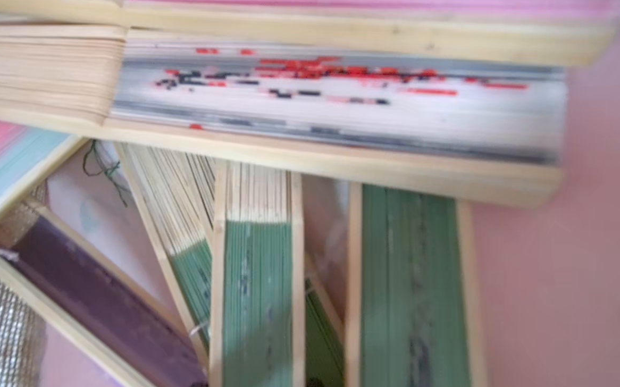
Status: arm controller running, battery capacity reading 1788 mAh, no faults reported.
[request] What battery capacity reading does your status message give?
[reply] The battery capacity reading is 1788 mAh.
[request] Are the camera and the folding fans @ (306, 99) separated by more than 160 millimetres?
[reply] no
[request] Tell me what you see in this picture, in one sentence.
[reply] Several closed folding fans with pale ribs, in colours including green, purple and white with red and black markings, lie overlapping on a pink surface.
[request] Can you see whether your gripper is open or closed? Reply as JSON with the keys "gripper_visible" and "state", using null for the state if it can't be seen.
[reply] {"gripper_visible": false, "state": null}
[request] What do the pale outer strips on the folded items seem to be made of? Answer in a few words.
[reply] Light wood or bamboo
